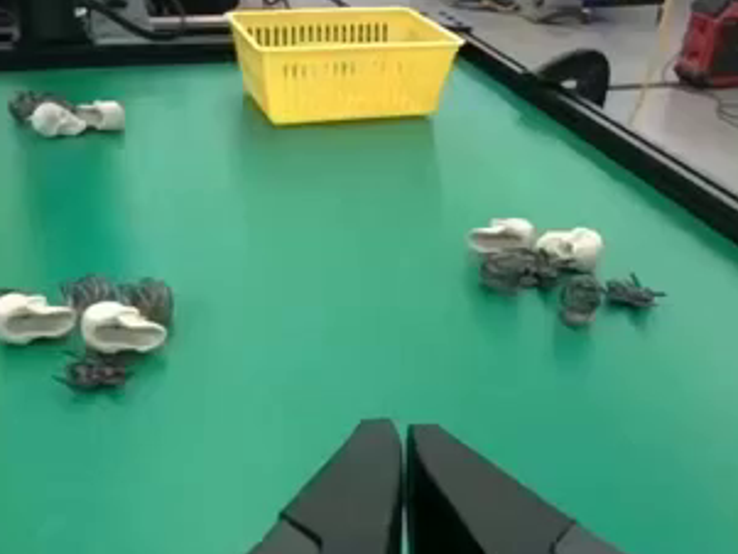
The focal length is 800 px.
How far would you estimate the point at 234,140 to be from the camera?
611mm

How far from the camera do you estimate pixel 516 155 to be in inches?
24.09

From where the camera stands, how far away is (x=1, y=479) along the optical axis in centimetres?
29.8

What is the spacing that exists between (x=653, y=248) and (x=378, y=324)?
0.195 m

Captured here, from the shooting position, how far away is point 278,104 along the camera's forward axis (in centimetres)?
61.9

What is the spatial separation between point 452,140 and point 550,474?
367 millimetres

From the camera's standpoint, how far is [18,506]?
0.940 ft

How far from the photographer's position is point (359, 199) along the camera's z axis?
0.532 meters

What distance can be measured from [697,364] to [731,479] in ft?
0.263

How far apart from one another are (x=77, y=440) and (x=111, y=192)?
243 mm

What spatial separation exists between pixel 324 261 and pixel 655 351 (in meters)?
0.183

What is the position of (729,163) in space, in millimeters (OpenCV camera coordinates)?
(1143, -359, 2599)

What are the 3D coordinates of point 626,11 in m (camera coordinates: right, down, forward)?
(1.232, -1.274, 3.945)

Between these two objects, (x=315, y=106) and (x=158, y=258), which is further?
(x=315, y=106)

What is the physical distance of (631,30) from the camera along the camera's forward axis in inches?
146.07

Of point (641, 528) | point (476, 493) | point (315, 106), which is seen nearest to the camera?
point (476, 493)

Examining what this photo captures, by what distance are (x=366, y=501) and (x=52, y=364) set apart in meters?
0.321

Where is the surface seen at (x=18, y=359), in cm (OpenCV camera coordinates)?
(-16.5, 3.9, 36.4)

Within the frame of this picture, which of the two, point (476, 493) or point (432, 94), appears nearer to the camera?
point (476, 493)

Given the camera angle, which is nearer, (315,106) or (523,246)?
(523,246)

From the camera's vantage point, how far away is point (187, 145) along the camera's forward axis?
0.596 metres

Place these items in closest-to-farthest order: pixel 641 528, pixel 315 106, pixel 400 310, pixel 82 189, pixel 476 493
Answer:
pixel 476 493 → pixel 641 528 → pixel 400 310 → pixel 82 189 → pixel 315 106

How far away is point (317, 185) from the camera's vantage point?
0.548 metres
